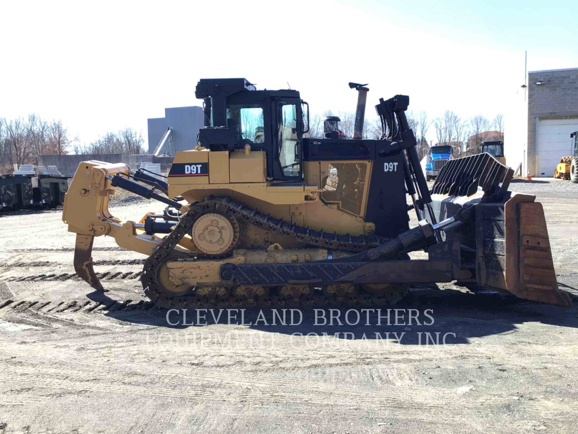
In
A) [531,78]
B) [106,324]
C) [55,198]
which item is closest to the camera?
[106,324]

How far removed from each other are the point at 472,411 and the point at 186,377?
261 centimetres

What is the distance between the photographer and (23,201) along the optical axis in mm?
22984

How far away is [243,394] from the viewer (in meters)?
4.33

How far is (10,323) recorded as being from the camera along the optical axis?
6559mm

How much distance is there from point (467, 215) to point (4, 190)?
22044 millimetres

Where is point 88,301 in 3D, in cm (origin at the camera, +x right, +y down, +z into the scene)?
(-311, 132, 746)

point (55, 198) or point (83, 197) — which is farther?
point (55, 198)

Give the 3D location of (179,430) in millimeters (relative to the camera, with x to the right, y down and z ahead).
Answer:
(-864, 1683, 3773)

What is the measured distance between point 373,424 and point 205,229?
12.4ft

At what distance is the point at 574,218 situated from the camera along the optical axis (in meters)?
14.9

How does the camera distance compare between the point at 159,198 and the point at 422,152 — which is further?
the point at 422,152

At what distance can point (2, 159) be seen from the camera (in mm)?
55750

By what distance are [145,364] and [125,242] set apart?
2899mm

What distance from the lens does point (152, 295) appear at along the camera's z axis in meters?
6.90

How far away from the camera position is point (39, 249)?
1193 cm

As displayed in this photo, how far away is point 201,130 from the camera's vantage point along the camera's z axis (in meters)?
6.65

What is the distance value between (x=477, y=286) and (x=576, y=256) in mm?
3348

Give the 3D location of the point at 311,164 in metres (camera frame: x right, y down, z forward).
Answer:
(0.34, -0.78, 7.18)

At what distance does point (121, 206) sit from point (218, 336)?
62.9 ft

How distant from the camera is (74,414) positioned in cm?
405

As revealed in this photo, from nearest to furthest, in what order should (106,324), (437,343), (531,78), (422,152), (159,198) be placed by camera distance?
(437,343)
(106,324)
(159,198)
(531,78)
(422,152)
